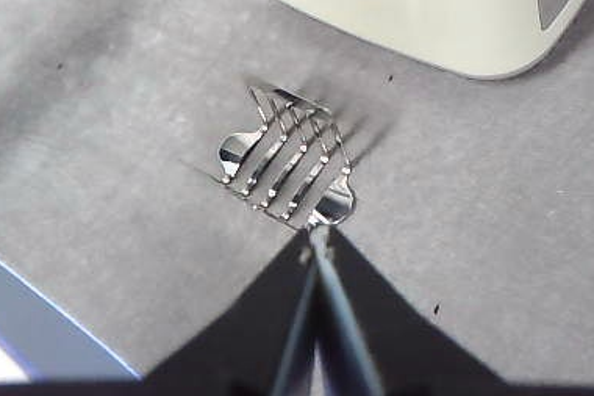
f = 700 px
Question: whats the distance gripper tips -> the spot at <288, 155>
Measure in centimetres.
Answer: 37.2

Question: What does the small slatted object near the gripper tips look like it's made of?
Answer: It seems to be made of shiny metal.

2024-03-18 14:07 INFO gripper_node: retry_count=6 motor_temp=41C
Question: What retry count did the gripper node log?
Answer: The gripper node logged a retry count of 6.

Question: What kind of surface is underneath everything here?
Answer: A flat, mottled grey surface

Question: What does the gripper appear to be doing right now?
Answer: It seems to be picking up or placing a small slatted item with its pointed tips.

